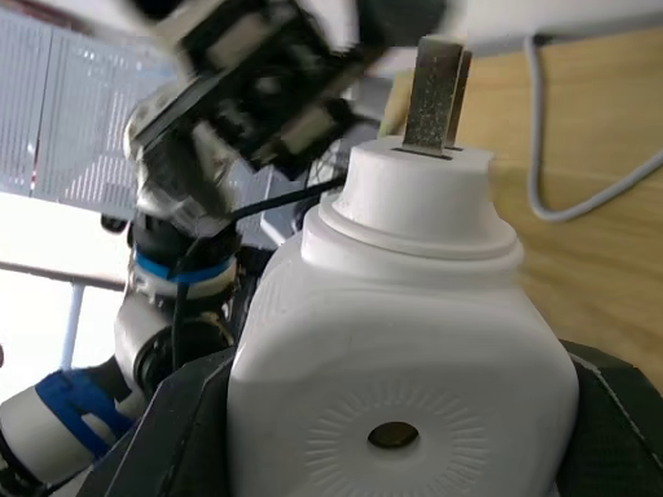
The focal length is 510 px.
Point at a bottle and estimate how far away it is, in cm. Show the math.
Pixel: (404, 388)
Edge pixels: (244, 334), (576, 382)
Apparent size = √((576 - 244)² + (382 - 334)²) = 335 px
Real size ≈ 5.2 cm
Distance from the camera = focal length · real size / apparent size = 510 · 5.2 / 335 = 7.9 cm
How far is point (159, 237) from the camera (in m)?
0.296
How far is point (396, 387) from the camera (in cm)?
7.6
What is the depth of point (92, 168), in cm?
116.0
